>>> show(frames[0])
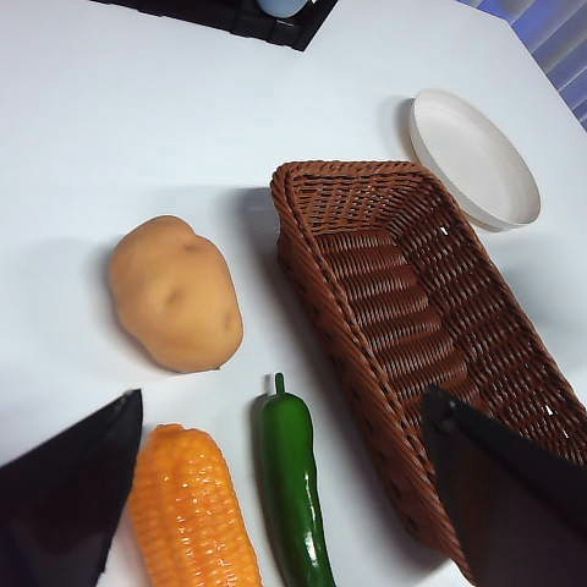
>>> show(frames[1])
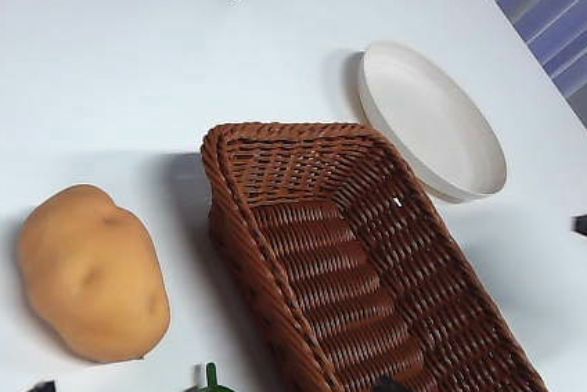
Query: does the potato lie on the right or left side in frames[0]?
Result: left
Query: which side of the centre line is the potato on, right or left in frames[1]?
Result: left
